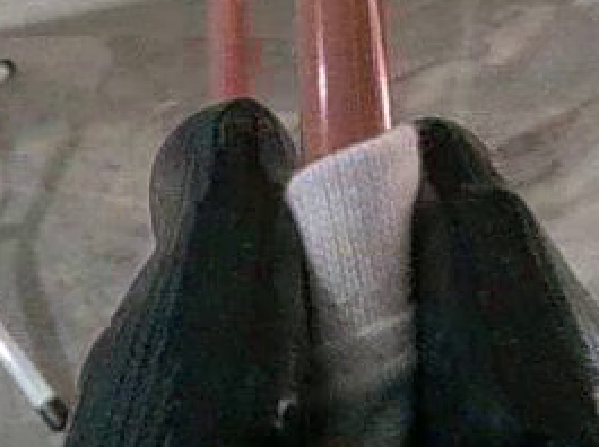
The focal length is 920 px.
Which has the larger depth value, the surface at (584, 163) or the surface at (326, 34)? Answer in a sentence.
Between the surface at (584, 163) and the surface at (326, 34), the one lying at greater depth is the surface at (584, 163).
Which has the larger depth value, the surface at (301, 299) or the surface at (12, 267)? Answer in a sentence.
Between the surface at (301, 299) and the surface at (12, 267), the one lying at greater depth is the surface at (12, 267).
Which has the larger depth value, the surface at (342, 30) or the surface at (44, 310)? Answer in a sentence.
Between the surface at (342, 30) and the surface at (44, 310), the one lying at greater depth is the surface at (44, 310).
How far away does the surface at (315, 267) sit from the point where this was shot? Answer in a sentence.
The surface at (315, 267) has a depth from the camera of 7.3 centimeters.
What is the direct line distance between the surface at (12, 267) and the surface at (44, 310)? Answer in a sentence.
Taking depth into account, the surface at (12, 267) and the surface at (44, 310) are 7.7 centimeters apart.
